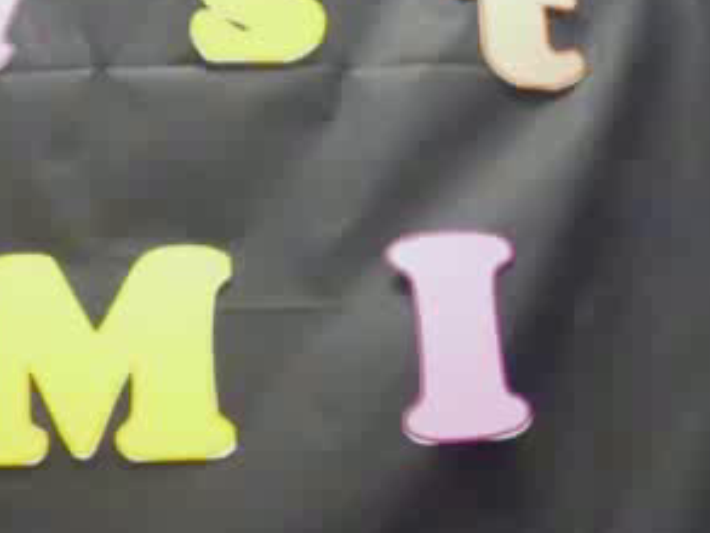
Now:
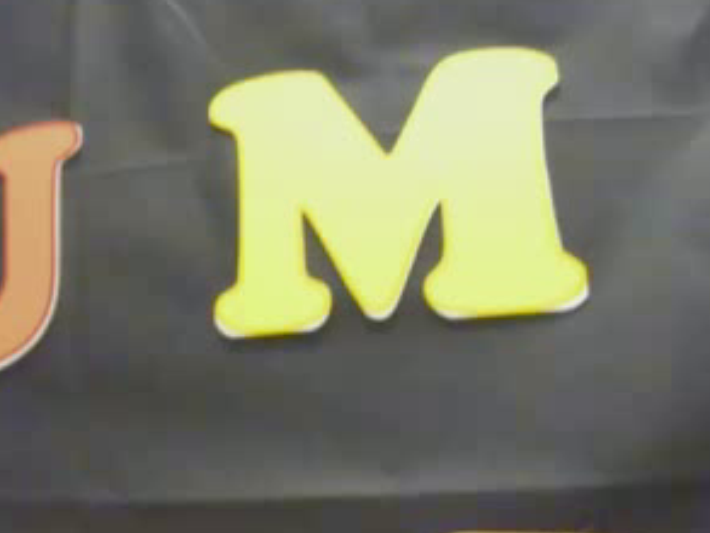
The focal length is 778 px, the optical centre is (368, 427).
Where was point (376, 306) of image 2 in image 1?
[81, 449]
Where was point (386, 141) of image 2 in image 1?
[95, 319]
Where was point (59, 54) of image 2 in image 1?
out of view
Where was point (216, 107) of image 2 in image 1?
out of view
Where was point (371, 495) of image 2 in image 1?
out of view
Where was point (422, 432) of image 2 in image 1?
out of view
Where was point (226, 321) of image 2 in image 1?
out of view
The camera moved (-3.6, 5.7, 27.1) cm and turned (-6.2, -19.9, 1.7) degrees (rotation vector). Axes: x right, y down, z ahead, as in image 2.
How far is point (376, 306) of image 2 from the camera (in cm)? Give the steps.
Match in image 1: (81, 449)
Lens distortion: too large to triangulate
Estimated depth ≈ 73.0 cm
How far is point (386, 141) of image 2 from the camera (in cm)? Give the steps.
Match in image 1: (95, 319)
Lens distortion: too large to triangulate
Estimated depth ≈ 72.5 cm
